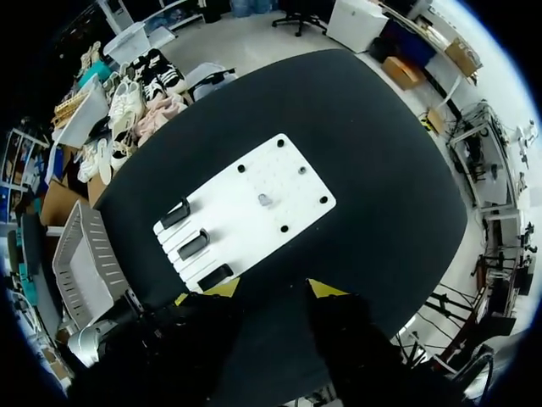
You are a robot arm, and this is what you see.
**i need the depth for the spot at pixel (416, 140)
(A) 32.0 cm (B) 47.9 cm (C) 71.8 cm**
(A) 32.0 cm

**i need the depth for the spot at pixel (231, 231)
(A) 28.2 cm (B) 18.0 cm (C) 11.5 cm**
(A) 28.2 cm

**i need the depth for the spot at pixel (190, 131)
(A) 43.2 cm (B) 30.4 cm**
(B) 30.4 cm

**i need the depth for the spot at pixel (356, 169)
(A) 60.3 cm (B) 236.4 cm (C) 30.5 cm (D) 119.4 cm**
(C) 30.5 cm

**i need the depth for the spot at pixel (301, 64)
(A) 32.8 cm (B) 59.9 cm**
(A) 32.8 cm

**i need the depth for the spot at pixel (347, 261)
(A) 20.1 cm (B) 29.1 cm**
(B) 29.1 cm

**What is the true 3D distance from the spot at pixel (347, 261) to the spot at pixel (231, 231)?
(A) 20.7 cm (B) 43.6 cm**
(A) 20.7 cm

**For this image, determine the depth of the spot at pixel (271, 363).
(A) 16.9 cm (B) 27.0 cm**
(B) 27.0 cm

